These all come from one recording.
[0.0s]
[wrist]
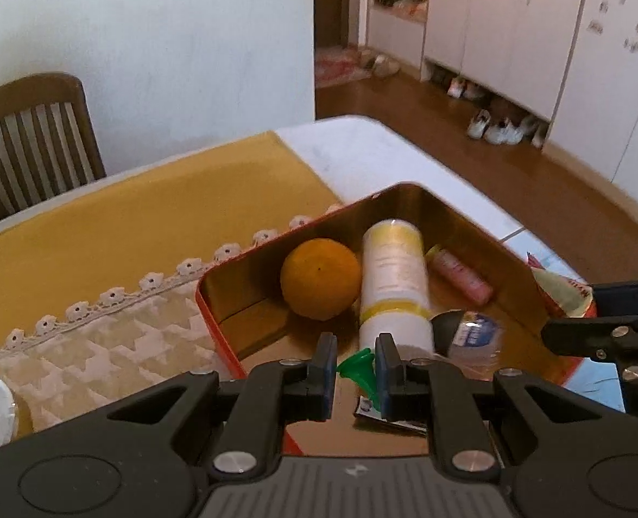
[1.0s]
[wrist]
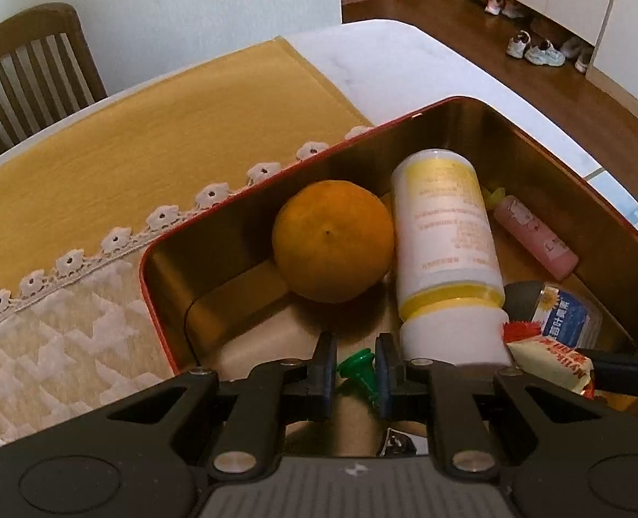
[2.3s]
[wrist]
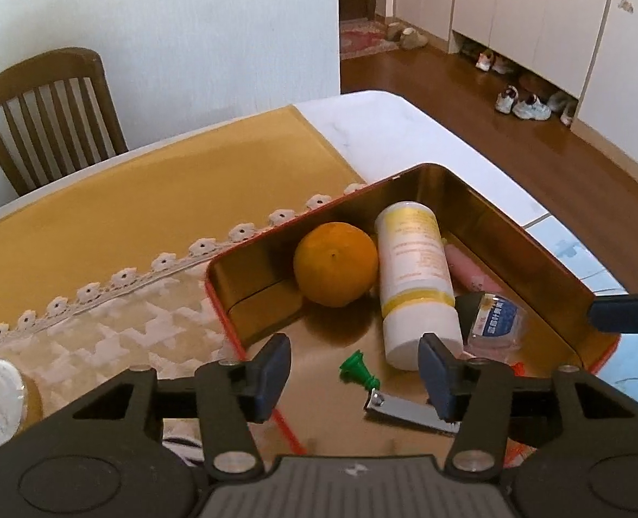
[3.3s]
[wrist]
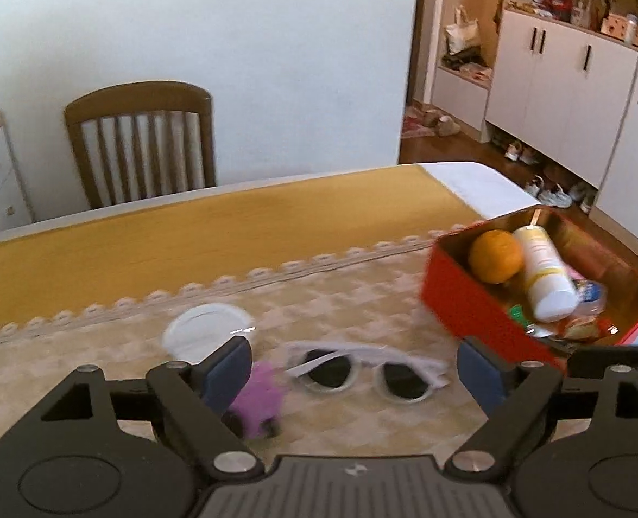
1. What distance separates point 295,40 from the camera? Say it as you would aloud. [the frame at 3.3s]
one hundred five centimetres
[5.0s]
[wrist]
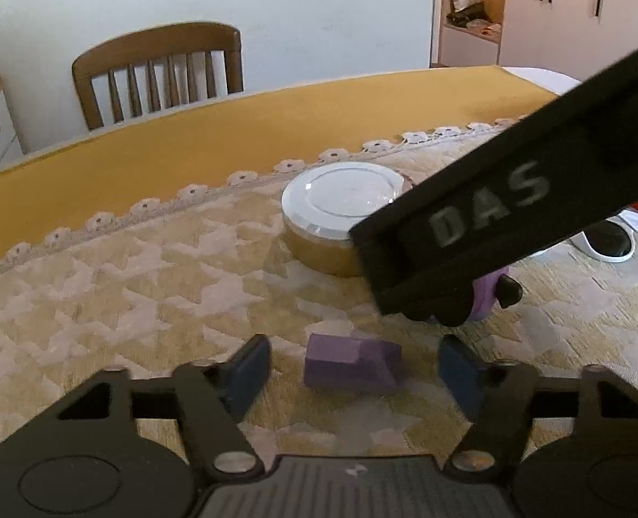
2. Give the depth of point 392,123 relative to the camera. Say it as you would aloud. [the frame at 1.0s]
eighteen centimetres
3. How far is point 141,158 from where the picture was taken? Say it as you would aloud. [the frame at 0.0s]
one hundred nine centimetres
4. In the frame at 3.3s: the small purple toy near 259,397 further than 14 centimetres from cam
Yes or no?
yes
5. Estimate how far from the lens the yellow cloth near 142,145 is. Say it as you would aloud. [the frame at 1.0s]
twenty-eight centimetres
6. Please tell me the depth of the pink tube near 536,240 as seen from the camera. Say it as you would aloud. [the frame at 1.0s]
nineteen centimetres
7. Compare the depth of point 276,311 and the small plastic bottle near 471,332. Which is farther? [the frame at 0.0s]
point 276,311
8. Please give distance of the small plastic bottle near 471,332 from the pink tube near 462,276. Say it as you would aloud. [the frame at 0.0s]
six centimetres
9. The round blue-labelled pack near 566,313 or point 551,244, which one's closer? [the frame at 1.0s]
the round blue-labelled pack near 566,313
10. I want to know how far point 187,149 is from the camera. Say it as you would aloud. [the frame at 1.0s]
twenty-eight centimetres
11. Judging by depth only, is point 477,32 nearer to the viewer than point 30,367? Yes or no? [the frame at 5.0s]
no
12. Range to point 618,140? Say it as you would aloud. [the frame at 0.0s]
one hundred thirty-seven centimetres
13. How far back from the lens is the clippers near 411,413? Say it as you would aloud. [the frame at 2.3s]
twenty-one centimetres
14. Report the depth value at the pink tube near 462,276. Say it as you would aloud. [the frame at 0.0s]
twenty-eight centimetres
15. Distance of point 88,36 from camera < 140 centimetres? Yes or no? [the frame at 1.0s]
yes
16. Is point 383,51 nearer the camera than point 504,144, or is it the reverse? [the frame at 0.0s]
point 504,144
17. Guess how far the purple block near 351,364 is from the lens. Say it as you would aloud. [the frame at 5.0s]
fifteen centimetres
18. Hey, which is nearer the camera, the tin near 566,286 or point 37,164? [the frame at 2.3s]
the tin near 566,286
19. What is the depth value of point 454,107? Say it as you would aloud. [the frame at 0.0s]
two hundred fifteen centimetres
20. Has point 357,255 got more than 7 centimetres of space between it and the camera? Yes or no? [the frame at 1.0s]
yes
